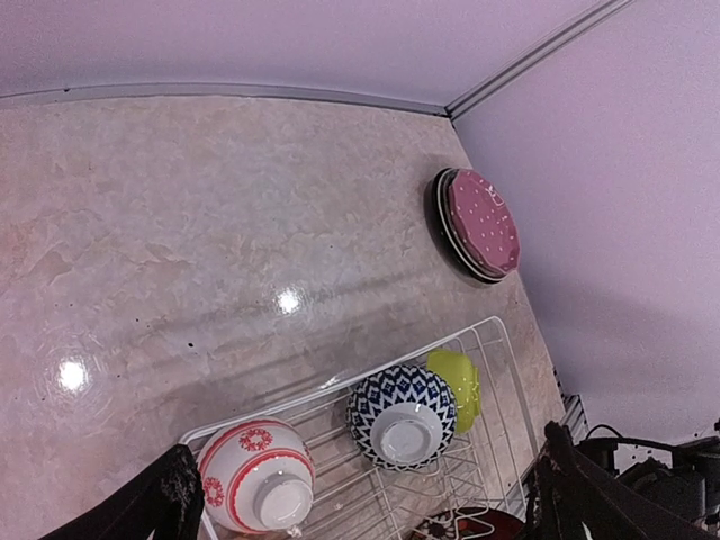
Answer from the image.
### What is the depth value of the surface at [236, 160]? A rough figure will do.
45 cm

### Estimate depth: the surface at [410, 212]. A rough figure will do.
62 cm

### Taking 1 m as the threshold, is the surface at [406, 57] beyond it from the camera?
Nope

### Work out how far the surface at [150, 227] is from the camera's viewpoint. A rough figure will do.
36 cm

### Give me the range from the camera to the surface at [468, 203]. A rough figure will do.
65 cm

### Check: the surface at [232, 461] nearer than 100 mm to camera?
Nope

